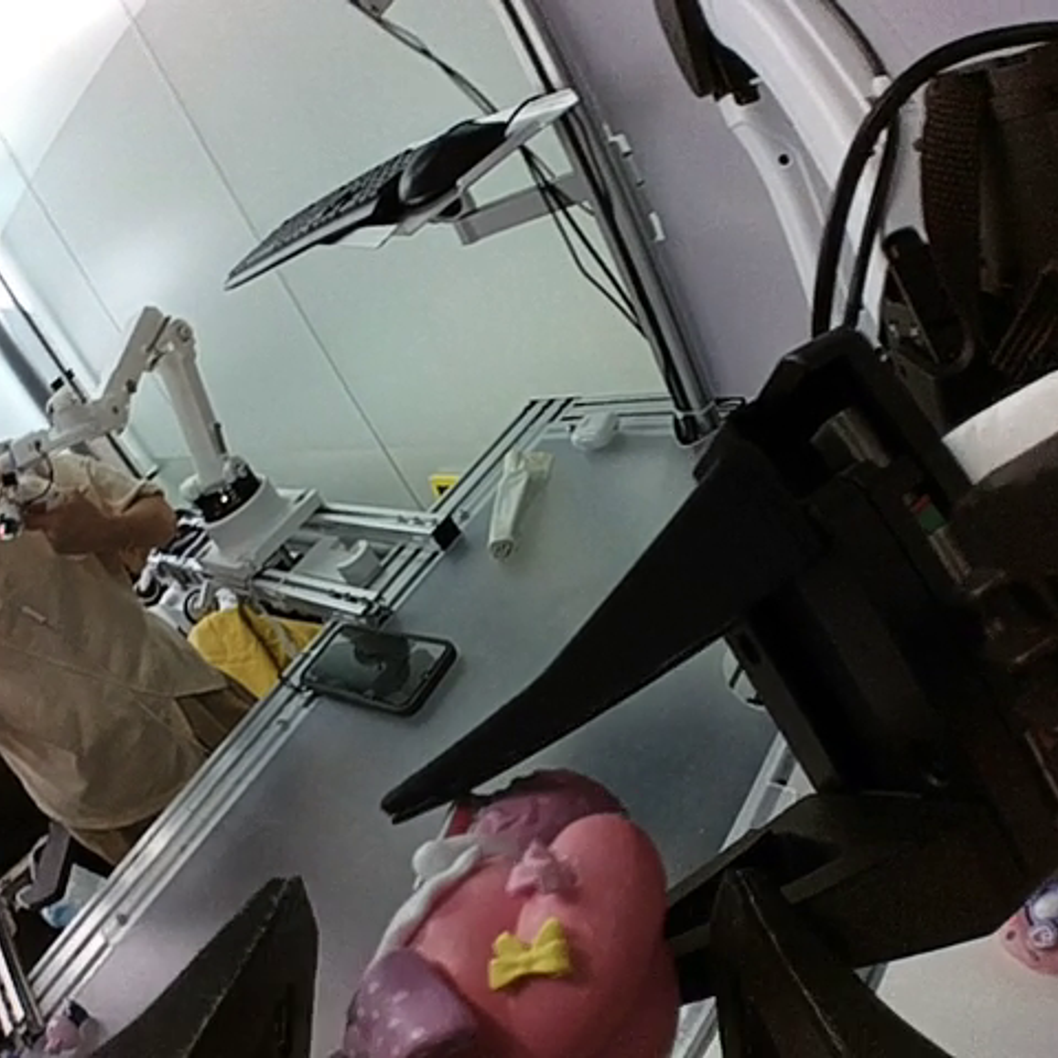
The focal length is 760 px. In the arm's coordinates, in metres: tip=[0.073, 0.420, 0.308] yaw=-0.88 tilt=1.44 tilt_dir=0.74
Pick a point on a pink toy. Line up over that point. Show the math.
Pink toy: pixel (525, 948)
Where the gripper would land: (512, 916)
Offset right in the image ≈ 0.010 m
Offset up in the image ≈ -0.013 m
Image right, in the arm's axes = (cos(yaw), sin(yaw)) = (cos(-0.88), sin(-0.88)) = (0.637, -0.771)
Image up, in the arm's axes = (-sin(yaw), cos(yaw)) = (0.771, 0.637)
Move = offset right × image right + offset up × image up = 0.010 × (0.637, -0.771) + (-0.013) × (0.771, 0.637) = (-0.004, -0.016) m
Target = tip + move = (0.073, 0.420) + (-0.004, -0.016) = (0.069, 0.404) m
Length of the move = √((-0.004)² + (-0.016)²) = 0.016 m
Lined up already (within 0.02 m)? 0.016 < 0.02, so yes
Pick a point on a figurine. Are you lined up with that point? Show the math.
Figurine: pixel (1054, 935)
Where the gripper would land: (512, 916)
Offset right in the image ≈ 0.145 m
Offset up in the image ≈ 0.053 m, after correcting for the viewing angle (in raw pixels, the point is below the landing spot)
Image right, in the arm's axes = (cos(yaw), sin(yaw)) = (cos(-0.88), sin(-0.88)) = (0.637, -0.771)
Image up, in the arm's axes = (-sin(yaw), cos(yaw)) = (0.771, 0.637)
Move = offset right × image right + offset up × image up = 0.145 × (0.637, -0.771) + 0.053 × (0.771, 0.637) = (0.133, -0.078) m
Target = tip + move = (0.073, 0.420) + (0.133, -0.078) = (0.206, 0.342) m
Length of the move = √(0.133² + (-0.078)²) = 0.154 m
Lined up (within 0.02 m)? 0.154 ≥ 0.02, so no
